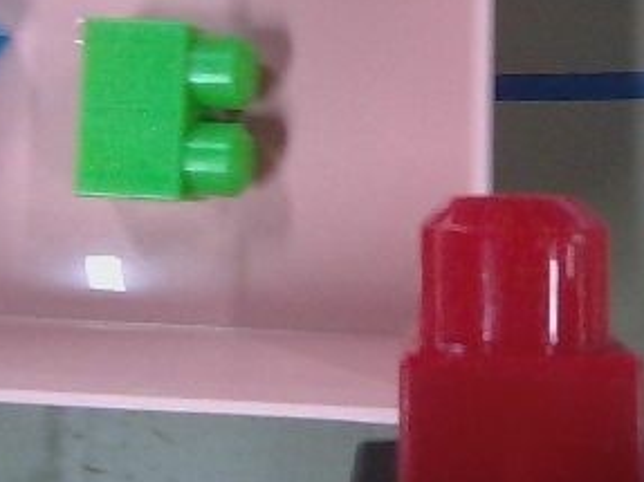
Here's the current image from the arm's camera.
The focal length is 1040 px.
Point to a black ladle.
I can't answer that: there isn't a black ladle in the photo.

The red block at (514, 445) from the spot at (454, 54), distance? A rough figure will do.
It comes to 268 millimeters.

